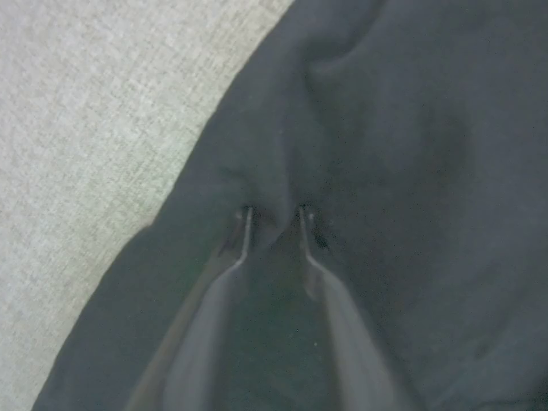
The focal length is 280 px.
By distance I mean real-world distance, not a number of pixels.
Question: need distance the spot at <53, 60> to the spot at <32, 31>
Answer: Approx. 0.5 inches.

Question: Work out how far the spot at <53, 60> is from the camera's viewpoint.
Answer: Approx. 3.3 inches.

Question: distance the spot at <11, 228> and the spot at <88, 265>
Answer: Approx. 1.3 inches.

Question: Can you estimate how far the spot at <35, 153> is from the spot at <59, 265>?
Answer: Approx. 1.7 inches.

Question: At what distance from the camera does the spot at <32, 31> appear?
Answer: Approx. 3.3 inches.

